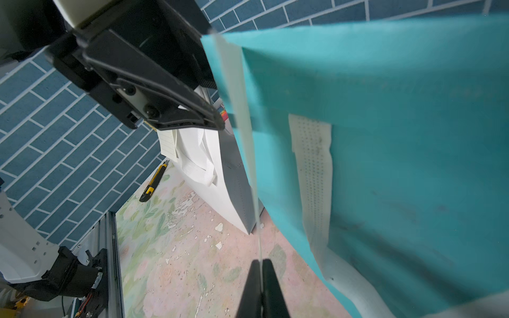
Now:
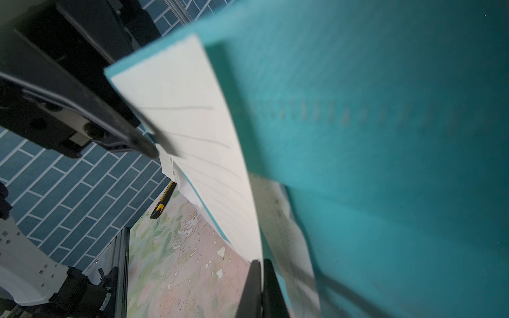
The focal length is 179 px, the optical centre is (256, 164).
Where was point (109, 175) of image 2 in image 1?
[92, 157]
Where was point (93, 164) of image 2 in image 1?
[75, 145]
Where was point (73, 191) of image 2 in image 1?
[52, 173]
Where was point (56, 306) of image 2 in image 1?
[49, 283]
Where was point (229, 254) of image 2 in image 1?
[228, 228]
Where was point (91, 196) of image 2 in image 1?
[72, 178]
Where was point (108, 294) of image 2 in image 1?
[100, 273]
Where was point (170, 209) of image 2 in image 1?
[161, 192]
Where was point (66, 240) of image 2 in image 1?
[45, 224]
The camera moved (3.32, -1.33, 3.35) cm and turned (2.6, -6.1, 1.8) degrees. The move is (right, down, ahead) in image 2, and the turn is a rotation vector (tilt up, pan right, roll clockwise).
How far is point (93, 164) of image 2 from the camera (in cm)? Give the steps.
Match in image 1: (75, 145)
Lens distortion: small
Without the rotation = (75, 145) rotated by (-2.6, 6.1, -1.8) degrees = (110, 159)
Disparity in x = 110 - 93 = 17 px
Pixels from centre = 110 - 256 = -146 px
Depth = (focal length × move right - pixels from centre × move ahead) / disparity = (179 × 3.32 - (-146) × 3.35) / 17 = (594.28 - (-489.1)) / 17 = 1083.38 / 17 = 63.7 cm
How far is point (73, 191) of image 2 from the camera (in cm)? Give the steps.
Match in image 1: (52, 173)
Lens distortion: small
Without the rotation = (52, 173) rotated by (-2.6, 6.1, -1.8) degrees = (91, 185)
Disparity in x = 91 - 73 = 18 px
Pixels from centre = 91 - 256 = -165 px
Depth = (focal length × move right - pixels from centre × move ahead) / disparity = (179 × 3.32 - (-165) × 3.35) / 18 = (594.28 - (-552.75)) / 18 = 1147.03 / 18 = 63.7 cm
